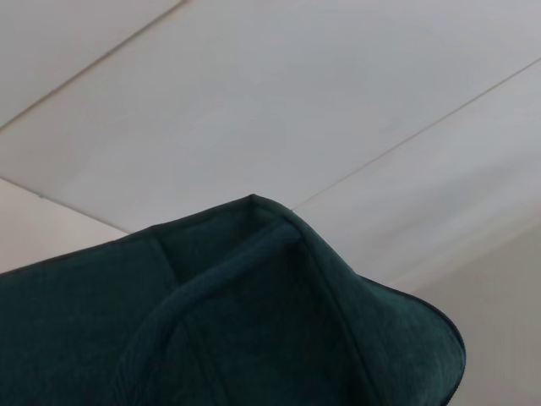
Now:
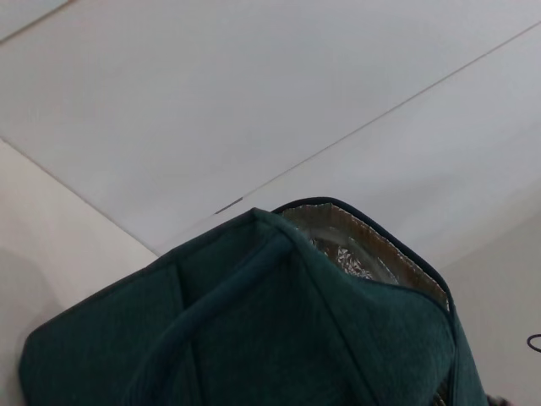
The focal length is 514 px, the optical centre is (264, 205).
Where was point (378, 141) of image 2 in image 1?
[437, 143]
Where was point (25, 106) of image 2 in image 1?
[55, 163]
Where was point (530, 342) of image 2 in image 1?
out of view
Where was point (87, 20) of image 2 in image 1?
[109, 80]
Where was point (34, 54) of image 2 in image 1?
[56, 118]
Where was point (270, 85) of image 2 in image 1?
[314, 109]
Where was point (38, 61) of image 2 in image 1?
[62, 123]
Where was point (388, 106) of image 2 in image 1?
[449, 110]
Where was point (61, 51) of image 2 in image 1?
[85, 111]
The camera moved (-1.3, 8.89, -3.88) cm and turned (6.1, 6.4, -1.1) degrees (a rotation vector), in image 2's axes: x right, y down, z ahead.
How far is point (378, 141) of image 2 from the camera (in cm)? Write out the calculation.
In image 1: (437, 143)
Lens distortion: small
Corrected for the turn = (437, 143) rotated by (-6.1, -6.4, 1.1) degrees = (375, 202)
Parallax in y = 202 - 141 = 61 px
Pixels from centre = 202 - 205 = -3 px
Depth = (focal length · move down - pixels from centre · move ahead) / parallax = (514 · 8.89 - (-3) · (-3.88)) / 61 = (4569.46 - 11.64) / 61 = 4557.82 / 61 = 74.7 cm
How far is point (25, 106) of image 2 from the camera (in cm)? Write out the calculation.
In image 1: (55, 163)
Lens distortion: small
Corrected for the turn = (55, 163) rotated by (-6.1, -6.4, 1.1) degrees = (-14, 212)
Parallax in y = 212 - 106 = 106 px
Pixels from centre = 212 - 205 = 7 px
Depth = (focal length · move down - pixels from centre · move ahead) / parallax = (514 · 8.89 - 7 · (-3.88)) / 106 = (4569.46 - (-27.16)) / 106 = 4596.62 / 106 = 43.4 cm
